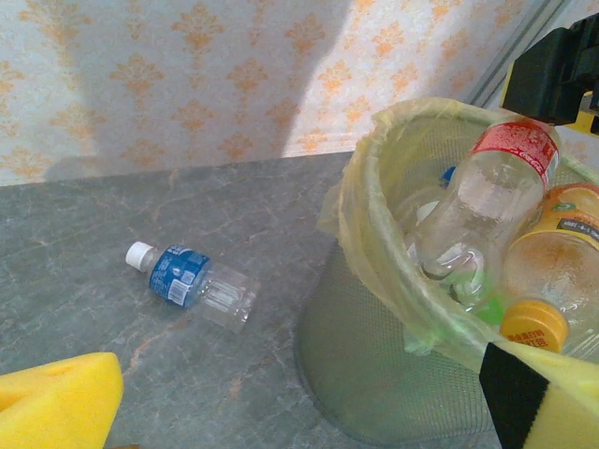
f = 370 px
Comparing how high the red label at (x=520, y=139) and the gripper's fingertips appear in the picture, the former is higher.
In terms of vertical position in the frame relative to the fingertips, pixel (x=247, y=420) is further down.
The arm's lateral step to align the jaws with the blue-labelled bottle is 128mm left.
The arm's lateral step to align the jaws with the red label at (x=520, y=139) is 157mm right.
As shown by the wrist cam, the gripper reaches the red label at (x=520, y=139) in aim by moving up.
